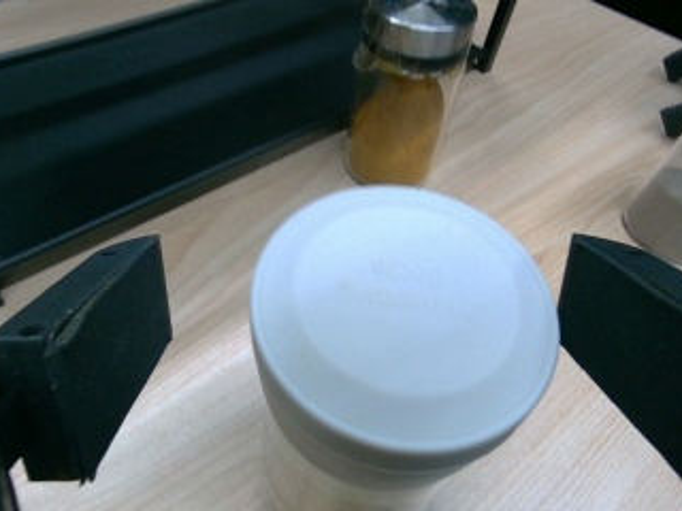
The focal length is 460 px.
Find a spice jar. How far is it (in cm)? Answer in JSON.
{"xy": [414, 41], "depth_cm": 21.5}
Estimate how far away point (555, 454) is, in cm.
19.7
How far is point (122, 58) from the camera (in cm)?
34.6
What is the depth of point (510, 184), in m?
0.29
